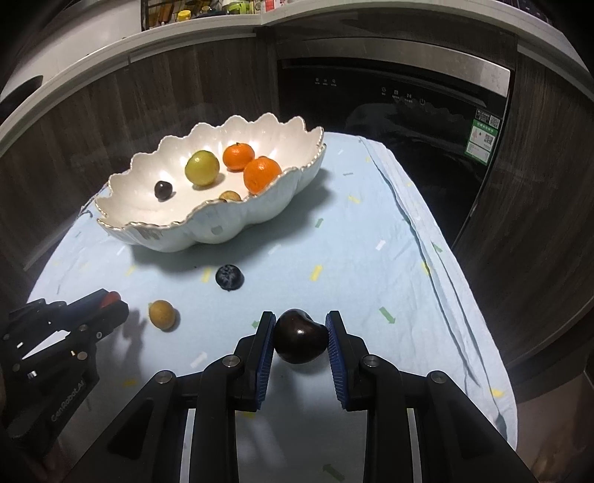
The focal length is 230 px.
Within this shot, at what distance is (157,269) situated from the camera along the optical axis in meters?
0.197

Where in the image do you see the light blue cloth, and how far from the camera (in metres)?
(352, 260), 0.191 metres

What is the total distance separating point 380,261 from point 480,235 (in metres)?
0.295

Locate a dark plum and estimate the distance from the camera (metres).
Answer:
[300, 336], 0.103 metres

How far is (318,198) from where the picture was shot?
25.6cm

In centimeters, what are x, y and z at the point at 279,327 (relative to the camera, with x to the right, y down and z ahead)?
(-1.0, 3.5, 10.9)

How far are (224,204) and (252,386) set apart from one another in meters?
0.117

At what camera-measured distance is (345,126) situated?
0.462 m

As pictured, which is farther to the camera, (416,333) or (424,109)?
(424,109)

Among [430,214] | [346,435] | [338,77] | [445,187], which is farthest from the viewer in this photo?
[338,77]

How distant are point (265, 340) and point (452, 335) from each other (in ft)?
0.447

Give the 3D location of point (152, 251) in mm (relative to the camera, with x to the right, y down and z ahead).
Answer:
(-161, -5, 214)

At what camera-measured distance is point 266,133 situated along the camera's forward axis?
12.25 inches

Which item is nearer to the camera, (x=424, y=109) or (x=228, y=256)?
(x=228, y=256)

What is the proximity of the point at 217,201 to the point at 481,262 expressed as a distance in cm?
45.3

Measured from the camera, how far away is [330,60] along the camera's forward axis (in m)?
0.368

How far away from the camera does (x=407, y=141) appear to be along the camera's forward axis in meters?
0.362

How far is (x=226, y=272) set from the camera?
0.582ft

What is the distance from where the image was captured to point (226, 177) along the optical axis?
0.973ft
